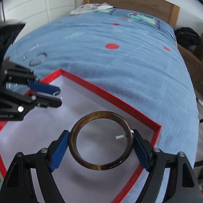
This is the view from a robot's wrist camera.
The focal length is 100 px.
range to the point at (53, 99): 13.0 centimetres.
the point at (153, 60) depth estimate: 24.1 centimetres.
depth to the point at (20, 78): 11.1 centimetres.
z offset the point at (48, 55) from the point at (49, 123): 11.5 centimetres.
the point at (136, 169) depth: 9.9 centimetres.
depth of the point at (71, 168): 10.1 centimetres.
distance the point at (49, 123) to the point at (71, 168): 7.7 centimetres.
